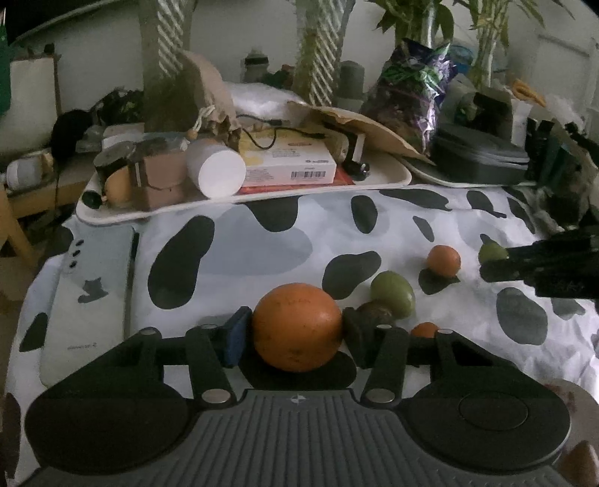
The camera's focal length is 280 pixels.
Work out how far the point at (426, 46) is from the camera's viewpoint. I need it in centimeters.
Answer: 38.4 cm.
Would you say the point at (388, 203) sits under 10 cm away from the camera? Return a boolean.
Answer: False
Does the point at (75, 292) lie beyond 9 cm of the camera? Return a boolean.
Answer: True
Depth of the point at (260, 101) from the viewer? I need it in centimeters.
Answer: 35.0 cm.
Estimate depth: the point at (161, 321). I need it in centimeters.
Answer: 16.4 cm.
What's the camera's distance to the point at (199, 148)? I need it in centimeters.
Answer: 25.6 cm.
